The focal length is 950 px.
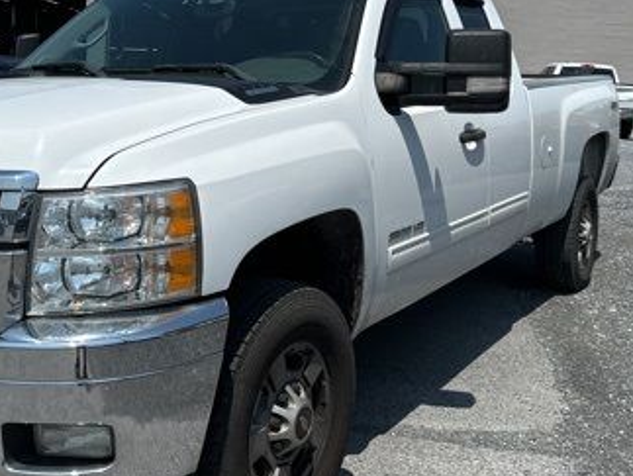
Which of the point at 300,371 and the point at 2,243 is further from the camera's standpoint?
the point at 300,371

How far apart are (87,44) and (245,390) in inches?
83.9

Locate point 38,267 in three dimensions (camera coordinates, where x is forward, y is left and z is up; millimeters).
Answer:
(2404, 716, -76)

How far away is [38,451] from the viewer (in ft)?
8.21

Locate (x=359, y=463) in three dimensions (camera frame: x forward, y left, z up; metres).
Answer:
(3.92, -0.17, -0.90)

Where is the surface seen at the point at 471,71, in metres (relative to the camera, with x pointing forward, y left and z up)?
(3.57, -0.58, 0.63)

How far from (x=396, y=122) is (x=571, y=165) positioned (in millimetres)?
2906

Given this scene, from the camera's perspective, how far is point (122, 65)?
154 inches

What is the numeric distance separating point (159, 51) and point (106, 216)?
1721 mm

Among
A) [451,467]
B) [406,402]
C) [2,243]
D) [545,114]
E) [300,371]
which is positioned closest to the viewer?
[2,243]

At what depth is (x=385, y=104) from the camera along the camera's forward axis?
3743 mm

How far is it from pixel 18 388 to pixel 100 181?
57 centimetres

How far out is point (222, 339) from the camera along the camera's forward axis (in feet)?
8.77

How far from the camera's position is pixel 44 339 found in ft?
7.84

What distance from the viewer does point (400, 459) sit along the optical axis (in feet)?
13.1

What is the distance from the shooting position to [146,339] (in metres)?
2.47

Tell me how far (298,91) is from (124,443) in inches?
58.5

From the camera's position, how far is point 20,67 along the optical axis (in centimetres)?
411

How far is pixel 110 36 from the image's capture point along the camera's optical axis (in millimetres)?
4212

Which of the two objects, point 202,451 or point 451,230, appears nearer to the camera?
point 202,451

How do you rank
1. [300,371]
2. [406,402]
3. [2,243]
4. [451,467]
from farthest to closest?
[406,402] → [451,467] → [300,371] → [2,243]

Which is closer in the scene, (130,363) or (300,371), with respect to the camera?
(130,363)

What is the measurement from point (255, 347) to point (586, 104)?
4.56 metres
